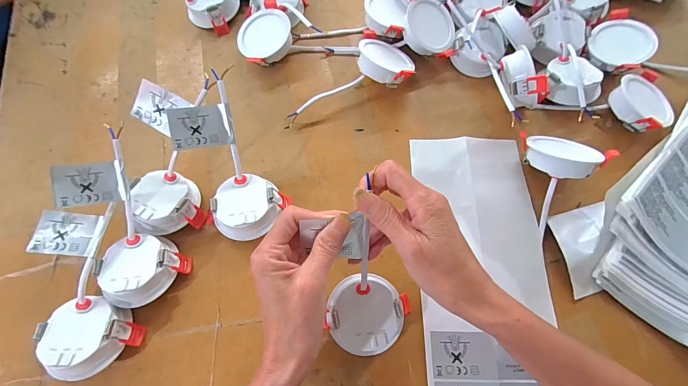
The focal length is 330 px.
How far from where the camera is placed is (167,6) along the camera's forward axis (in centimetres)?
47.4

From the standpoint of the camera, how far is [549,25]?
420 millimetres

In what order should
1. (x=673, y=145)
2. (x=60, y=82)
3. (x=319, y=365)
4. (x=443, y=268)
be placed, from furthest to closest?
(x=60, y=82) → (x=673, y=145) → (x=319, y=365) → (x=443, y=268)

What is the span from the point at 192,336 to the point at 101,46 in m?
0.40

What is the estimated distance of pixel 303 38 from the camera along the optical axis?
0.45 meters

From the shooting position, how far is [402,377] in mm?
302

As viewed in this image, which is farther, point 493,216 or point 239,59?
point 239,59

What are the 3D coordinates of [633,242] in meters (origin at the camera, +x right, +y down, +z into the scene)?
(0.288, 0.050, 0.326)

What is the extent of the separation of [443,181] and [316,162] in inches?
5.81

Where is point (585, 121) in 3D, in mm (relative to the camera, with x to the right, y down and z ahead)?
(299, -89, 405)

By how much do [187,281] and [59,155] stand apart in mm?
222

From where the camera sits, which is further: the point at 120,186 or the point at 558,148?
the point at 558,148

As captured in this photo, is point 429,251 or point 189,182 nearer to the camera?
point 429,251

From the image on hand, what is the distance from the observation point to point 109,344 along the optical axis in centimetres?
29.2

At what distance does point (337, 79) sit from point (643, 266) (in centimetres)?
38.8

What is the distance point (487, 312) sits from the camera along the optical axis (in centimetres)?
23.0

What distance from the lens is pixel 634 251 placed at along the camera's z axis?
327 mm

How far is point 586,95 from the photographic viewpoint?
1.300 ft

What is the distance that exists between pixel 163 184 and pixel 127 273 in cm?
9.3

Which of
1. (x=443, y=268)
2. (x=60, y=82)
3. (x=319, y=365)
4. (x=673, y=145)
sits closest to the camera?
(x=443, y=268)

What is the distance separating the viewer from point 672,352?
0.31m

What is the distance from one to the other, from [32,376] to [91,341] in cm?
8.1

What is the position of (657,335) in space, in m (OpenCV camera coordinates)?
(0.301, 0.137, 0.315)
